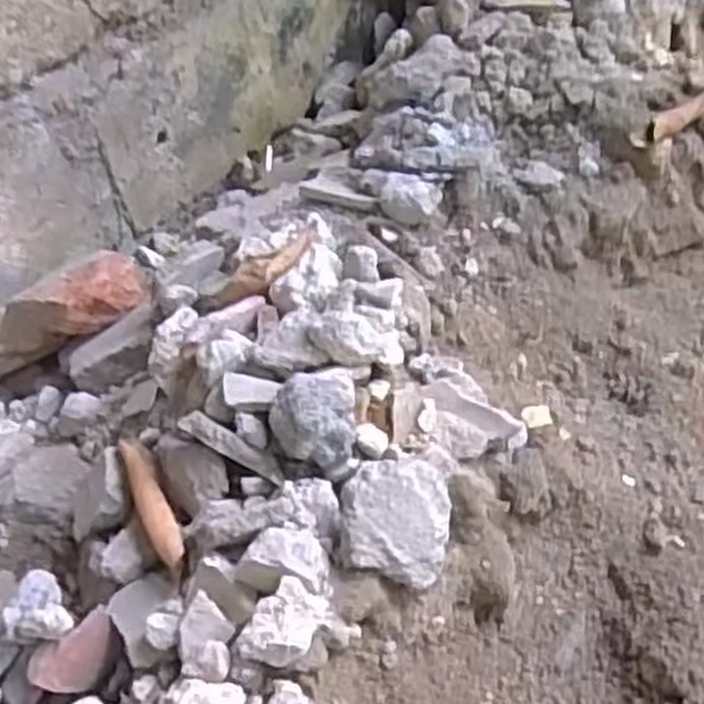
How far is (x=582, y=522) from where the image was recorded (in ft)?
1.882

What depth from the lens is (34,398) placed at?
0.676 metres

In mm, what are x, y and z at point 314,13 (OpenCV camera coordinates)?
(-38, -349, 903)

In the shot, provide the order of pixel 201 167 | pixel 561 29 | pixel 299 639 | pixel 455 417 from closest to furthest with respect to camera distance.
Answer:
pixel 299 639 < pixel 455 417 < pixel 561 29 < pixel 201 167

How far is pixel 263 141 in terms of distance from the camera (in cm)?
92.2

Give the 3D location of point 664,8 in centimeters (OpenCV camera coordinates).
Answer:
(29.1, -32.0, 80.7)

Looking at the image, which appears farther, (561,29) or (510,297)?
(561,29)

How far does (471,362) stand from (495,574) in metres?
0.151

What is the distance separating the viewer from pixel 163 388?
1.975 ft

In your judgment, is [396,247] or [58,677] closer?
[58,677]

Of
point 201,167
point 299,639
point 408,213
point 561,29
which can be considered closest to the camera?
point 299,639

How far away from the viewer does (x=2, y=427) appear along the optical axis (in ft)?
2.142

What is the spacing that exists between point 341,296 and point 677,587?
290mm

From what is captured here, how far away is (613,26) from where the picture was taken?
0.772 meters

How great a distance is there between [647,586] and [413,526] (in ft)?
0.586

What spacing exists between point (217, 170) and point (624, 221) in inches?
16.56

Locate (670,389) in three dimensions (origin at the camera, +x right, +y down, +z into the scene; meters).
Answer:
(0.241, 0.028, 0.650)

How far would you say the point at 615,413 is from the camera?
627 mm

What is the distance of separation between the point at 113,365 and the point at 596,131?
0.416 meters

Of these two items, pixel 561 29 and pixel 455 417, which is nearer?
pixel 455 417

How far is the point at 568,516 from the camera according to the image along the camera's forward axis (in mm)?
573

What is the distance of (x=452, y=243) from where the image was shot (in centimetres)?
64.2

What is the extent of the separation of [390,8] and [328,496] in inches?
26.40
